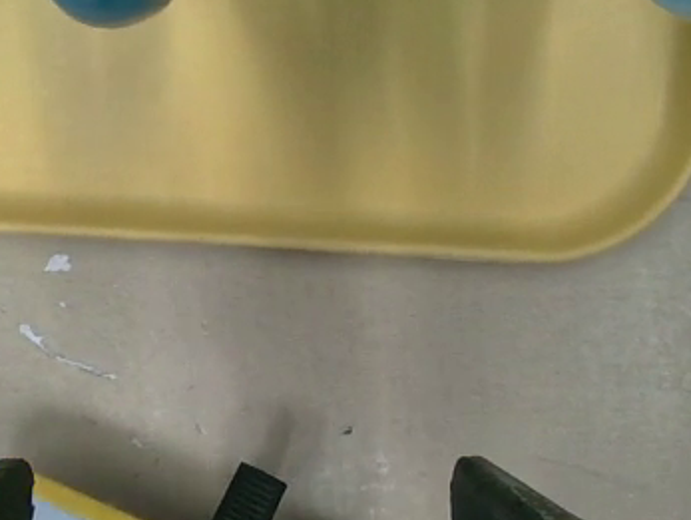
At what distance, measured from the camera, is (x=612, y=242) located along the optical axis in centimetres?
18.2

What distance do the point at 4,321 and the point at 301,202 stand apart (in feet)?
0.289

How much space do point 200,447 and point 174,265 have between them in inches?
1.97

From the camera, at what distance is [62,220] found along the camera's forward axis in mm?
196

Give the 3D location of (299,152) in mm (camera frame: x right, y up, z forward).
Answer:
(-12, 26, 193)

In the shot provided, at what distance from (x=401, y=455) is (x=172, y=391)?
0.064 m

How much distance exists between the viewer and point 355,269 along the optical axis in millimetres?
199

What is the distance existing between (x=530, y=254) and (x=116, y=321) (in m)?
0.107

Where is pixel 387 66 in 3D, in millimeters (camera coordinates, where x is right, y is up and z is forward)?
(9, 45, 190)

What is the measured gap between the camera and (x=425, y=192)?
0.193 meters

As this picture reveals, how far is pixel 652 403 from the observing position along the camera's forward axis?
0.199 meters

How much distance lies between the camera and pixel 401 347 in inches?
7.89

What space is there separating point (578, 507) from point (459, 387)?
4.6 centimetres

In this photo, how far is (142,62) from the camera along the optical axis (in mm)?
192

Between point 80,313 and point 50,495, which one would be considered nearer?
point 50,495

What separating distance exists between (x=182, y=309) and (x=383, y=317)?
0.053 meters

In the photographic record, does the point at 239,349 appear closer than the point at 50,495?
No

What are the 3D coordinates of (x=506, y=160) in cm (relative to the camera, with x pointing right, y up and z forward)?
(3.8, 2.3, 19.1)

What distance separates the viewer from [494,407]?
201 mm

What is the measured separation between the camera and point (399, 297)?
0.199 m
